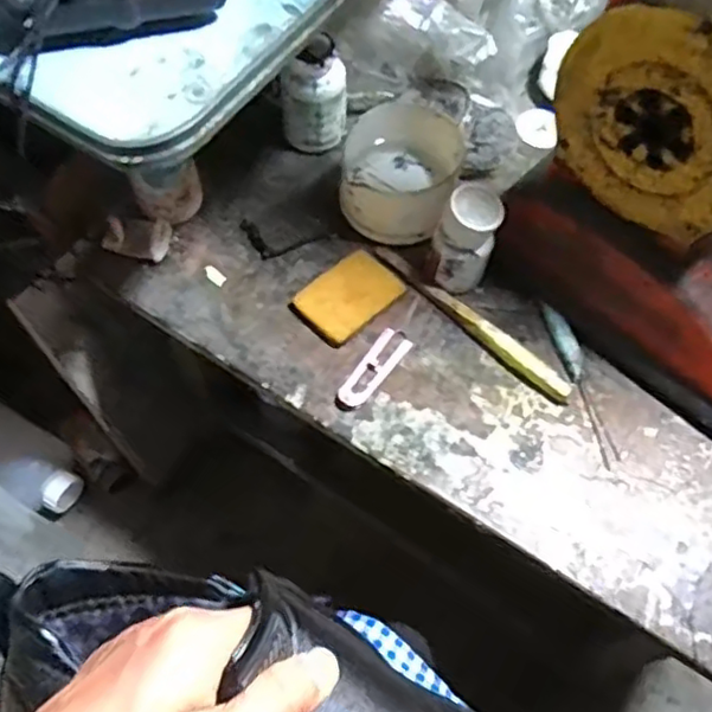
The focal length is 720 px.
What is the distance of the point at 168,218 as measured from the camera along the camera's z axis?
539 mm

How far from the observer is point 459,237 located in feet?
1.61

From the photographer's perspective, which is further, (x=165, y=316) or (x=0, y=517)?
(x=0, y=517)

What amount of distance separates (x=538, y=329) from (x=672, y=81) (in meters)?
0.21

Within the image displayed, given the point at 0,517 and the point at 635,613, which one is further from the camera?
the point at 0,517

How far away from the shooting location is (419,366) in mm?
509

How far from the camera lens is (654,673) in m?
0.78

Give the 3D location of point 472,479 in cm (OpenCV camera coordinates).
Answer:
(7.7, 8.1, 47.3)

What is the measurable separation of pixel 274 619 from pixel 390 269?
0.33 meters

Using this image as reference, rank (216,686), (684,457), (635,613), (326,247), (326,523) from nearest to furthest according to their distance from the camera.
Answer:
1. (216,686)
2. (635,613)
3. (684,457)
4. (326,247)
5. (326,523)

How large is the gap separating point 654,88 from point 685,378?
19.8 cm

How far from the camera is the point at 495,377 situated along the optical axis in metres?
0.51

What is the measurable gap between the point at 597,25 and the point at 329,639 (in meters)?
0.34

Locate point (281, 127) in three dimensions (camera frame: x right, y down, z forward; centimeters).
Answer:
(-6.1, -18.7, 58.7)

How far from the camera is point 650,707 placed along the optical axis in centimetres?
77.3

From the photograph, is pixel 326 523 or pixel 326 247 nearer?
pixel 326 247

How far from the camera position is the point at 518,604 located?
69.0 cm

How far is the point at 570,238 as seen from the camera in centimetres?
48.8

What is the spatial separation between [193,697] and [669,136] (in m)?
0.36

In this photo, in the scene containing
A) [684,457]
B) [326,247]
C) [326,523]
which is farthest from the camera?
[326,523]

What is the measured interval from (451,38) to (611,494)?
1.164ft

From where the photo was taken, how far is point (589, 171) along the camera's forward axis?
448 mm

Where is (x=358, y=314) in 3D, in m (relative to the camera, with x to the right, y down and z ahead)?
(0.002, -0.030, 0.516)
